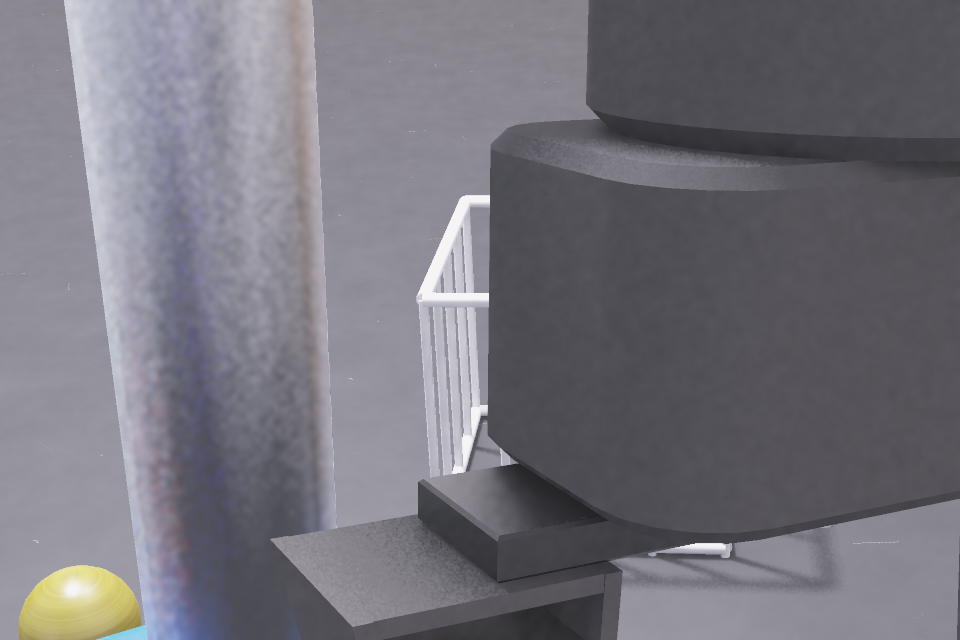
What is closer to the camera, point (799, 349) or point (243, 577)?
point (799, 349)

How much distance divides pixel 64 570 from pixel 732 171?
0.722 meters

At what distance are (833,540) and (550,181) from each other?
0.799 m

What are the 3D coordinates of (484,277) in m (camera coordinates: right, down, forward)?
(0.004, -0.041, 1.391)

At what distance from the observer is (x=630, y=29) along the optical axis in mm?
174

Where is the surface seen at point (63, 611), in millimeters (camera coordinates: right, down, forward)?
(-225, 158, 788)

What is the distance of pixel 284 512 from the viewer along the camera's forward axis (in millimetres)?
438

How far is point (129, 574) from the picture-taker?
0.929m

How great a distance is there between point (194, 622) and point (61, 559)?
53.5 centimetres

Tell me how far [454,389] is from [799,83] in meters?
0.842

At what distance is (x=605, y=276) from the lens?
16.5cm

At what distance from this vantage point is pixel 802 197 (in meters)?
0.158

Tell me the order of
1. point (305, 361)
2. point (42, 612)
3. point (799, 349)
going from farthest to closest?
1. point (42, 612)
2. point (305, 361)
3. point (799, 349)

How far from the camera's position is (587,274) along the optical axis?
0.168 metres

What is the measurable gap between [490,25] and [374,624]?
2428mm

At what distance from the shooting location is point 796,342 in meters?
0.162

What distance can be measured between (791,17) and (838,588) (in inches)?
30.13

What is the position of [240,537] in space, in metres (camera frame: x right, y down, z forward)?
(-0.072, 0.065, 0.435)

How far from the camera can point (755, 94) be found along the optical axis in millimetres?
163

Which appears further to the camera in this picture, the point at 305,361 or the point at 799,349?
the point at 305,361

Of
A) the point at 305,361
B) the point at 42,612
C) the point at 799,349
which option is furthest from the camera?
the point at 42,612

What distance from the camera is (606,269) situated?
0.165 meters

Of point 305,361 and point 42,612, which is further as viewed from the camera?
point 42,612
